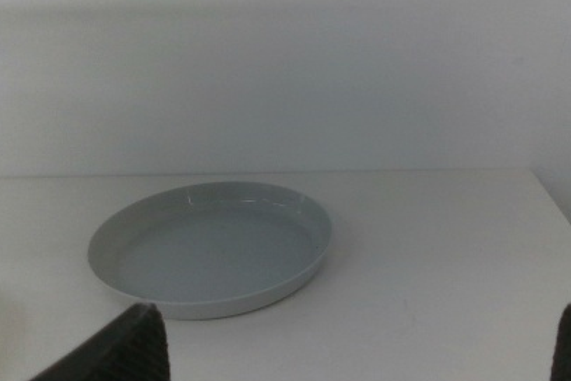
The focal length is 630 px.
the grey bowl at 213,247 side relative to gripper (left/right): left
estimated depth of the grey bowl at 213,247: 51.1 cm
